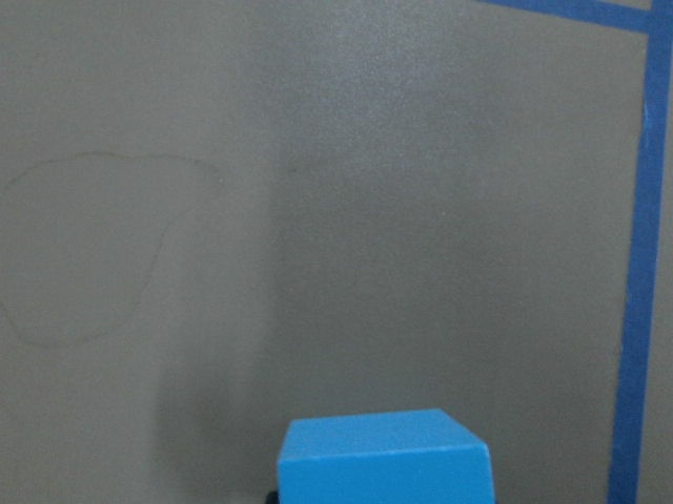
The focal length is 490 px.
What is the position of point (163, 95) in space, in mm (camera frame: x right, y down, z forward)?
(-65, -58, 181)

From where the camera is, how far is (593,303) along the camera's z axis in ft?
0.57

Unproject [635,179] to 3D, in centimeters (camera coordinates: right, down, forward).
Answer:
(11.3, -2.7, 18.3)

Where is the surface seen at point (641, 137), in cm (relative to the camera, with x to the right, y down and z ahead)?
(11.7, -4.4, 18.6)

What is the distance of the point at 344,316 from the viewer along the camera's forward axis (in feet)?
0.56

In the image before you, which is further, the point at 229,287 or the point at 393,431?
the point at 229,287

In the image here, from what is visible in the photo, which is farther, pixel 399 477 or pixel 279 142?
pixel 279 142

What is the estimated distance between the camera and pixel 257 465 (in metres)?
0.16

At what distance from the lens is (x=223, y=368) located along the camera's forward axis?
167 millimetres

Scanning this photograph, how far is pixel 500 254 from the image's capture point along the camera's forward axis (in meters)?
0.18

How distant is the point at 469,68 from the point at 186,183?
11.6 cm

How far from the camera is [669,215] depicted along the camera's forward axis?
0.596 feet

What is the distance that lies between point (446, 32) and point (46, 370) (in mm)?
191

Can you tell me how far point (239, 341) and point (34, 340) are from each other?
0.229 feet

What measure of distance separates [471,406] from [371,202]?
0.08 meters

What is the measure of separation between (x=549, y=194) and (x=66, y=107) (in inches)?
7.16

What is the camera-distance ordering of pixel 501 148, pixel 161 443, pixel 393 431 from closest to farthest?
pixel 393 431 → pixel 161 443 → pixel 501 148

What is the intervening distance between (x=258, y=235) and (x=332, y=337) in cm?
4.5

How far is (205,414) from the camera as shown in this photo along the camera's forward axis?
0.538 ft

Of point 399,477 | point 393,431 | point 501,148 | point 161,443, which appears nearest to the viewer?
point 399,477

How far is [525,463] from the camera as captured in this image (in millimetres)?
166

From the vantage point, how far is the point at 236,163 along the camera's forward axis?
0.18 m

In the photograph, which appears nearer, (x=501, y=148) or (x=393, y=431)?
(x=393, y=431)
